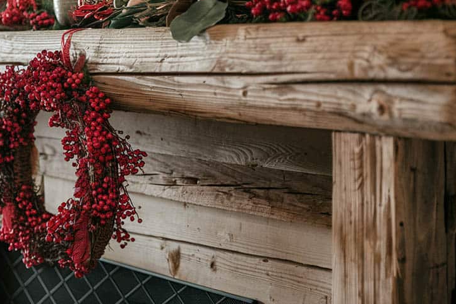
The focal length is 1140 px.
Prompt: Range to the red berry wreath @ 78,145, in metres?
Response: roughly 1.94 metres

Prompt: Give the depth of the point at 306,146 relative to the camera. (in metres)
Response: roughly 1.93 metres

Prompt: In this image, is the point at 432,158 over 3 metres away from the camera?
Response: no

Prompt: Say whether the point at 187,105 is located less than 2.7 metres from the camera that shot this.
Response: yes

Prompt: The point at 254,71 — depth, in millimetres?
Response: roughly 1709 millimetres

